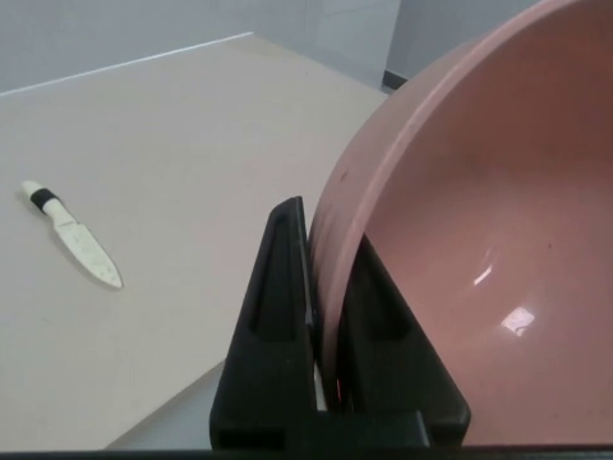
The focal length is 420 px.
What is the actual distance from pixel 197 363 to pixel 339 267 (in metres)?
0.295

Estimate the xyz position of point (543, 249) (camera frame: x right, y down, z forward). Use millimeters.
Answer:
(85, 7, 156)

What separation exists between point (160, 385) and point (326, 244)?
285 mm

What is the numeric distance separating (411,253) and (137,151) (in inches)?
20.21

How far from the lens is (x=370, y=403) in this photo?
0.215ft

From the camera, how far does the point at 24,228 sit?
0.426 m

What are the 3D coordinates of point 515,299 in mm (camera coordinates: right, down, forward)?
(76, 25, 158)

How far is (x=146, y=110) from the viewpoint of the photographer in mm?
658

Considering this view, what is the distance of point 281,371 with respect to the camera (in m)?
0.069

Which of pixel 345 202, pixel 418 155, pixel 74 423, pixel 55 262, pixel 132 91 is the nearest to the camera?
pixel 345 202

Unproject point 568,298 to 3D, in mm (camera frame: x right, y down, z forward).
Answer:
(94, 25, 156)

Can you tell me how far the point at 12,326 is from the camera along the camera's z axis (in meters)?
0.338

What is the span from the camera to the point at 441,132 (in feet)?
0.419

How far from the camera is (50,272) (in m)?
0.387

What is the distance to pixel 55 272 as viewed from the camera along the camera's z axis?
0.388m

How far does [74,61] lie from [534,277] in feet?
2.506

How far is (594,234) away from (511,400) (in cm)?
6.5

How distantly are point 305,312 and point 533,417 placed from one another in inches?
4.40

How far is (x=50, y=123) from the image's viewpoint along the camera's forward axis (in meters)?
0.592

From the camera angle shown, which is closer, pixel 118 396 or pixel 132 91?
pixel 118 396

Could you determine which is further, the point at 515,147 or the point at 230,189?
the point at 230,189

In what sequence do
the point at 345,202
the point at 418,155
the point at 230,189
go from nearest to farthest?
the point at 345,202, the point at 418,155, the point at 230,189

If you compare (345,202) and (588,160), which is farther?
(588,160)
